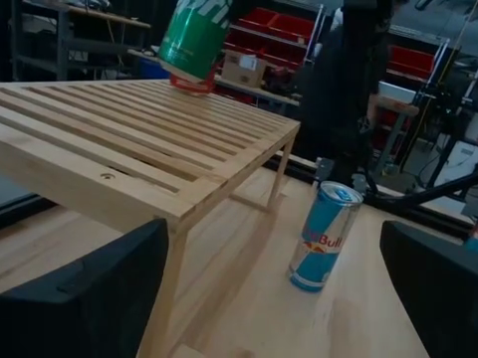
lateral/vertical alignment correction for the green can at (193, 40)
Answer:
82 mm to the left, 84 mm up
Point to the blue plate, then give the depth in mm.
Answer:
not in the image
